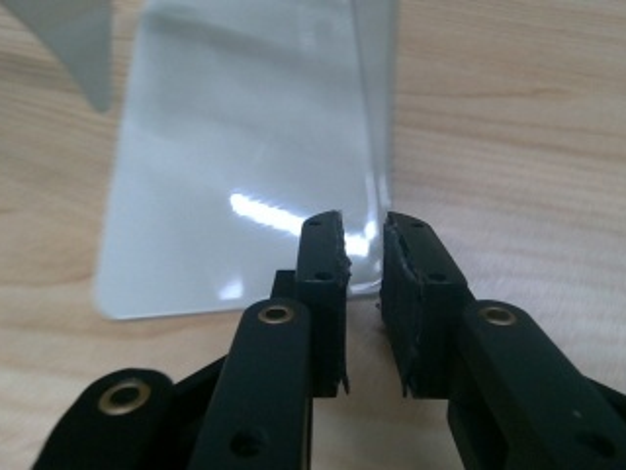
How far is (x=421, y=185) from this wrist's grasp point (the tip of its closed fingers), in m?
0.034

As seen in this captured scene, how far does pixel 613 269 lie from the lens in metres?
0.111

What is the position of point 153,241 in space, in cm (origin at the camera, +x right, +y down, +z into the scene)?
(-4.9, 0.2, 13.3)

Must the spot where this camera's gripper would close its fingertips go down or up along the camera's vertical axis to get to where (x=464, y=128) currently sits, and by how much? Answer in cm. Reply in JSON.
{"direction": "up", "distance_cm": 4.1}

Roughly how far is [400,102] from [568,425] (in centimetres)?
11.6

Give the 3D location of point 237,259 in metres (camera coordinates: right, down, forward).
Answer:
(-0.022, 0.007, 0.126)

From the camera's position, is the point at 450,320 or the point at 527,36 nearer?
the point at 450,320

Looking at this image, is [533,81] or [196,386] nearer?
[196,386]

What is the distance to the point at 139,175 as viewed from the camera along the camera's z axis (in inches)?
5.65

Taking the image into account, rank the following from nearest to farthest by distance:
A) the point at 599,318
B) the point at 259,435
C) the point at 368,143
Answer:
the point at 259,435
the point at 599,318
the point at 368,143

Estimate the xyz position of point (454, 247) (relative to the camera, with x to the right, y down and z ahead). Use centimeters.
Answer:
(4.0, 0.4, 11.9)

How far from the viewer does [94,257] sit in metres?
0.133

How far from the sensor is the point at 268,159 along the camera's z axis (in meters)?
0.140

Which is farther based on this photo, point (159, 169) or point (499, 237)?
point (159, 169)

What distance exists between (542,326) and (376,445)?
0.052 m

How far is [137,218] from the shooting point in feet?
0.448

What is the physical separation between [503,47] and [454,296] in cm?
11.6

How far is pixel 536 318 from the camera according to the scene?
108 mm

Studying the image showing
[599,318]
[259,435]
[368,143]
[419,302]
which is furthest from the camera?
[368,143]

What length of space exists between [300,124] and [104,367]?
0.094 m

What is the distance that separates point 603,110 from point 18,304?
19.1cm

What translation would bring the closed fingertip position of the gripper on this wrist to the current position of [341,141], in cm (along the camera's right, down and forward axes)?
(-0.3, -3.7, 2.7)

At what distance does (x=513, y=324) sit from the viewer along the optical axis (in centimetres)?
6.7

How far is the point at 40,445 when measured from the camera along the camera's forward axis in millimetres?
112

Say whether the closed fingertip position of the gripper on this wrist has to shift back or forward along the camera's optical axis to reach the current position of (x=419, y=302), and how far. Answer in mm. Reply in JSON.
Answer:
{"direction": "back", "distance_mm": 38}

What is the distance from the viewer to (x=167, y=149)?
0.146m

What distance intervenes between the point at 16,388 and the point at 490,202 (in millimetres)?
143
